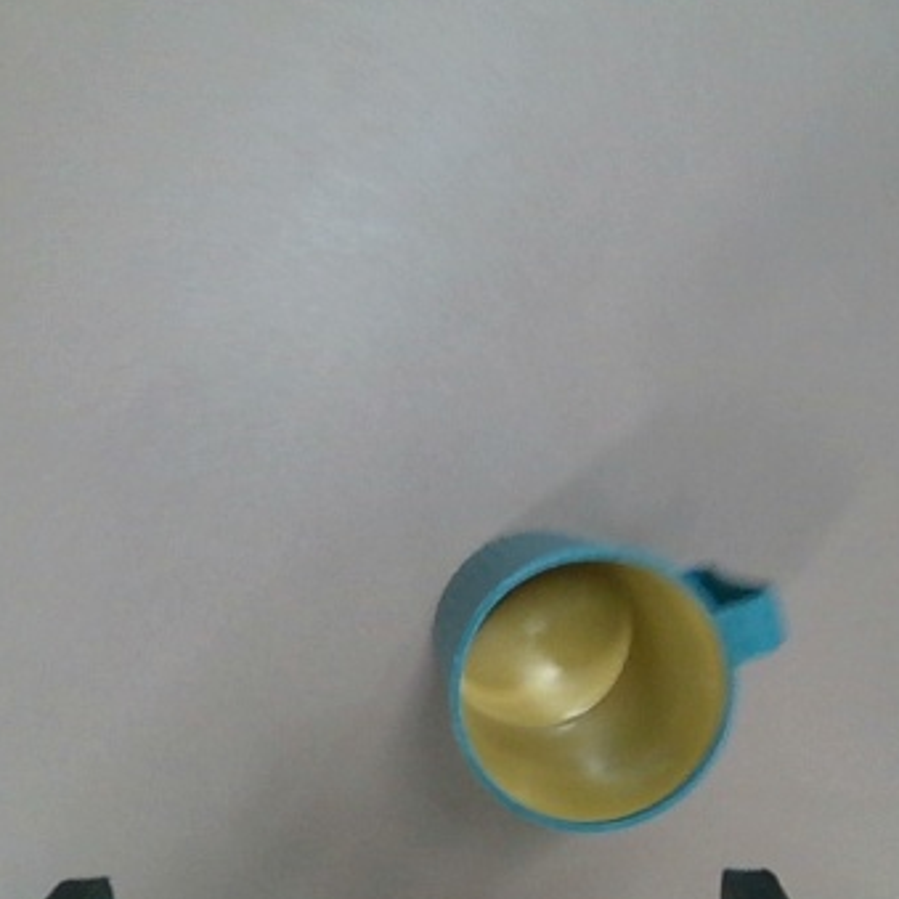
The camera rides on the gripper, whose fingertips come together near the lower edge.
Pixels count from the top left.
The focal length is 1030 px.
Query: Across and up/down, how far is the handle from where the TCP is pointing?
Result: 10.1 centimeters to the right / 0.6 centimeters up
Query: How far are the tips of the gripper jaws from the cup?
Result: 22.0 centimeters
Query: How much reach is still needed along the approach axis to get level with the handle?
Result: 19.2 centimeters
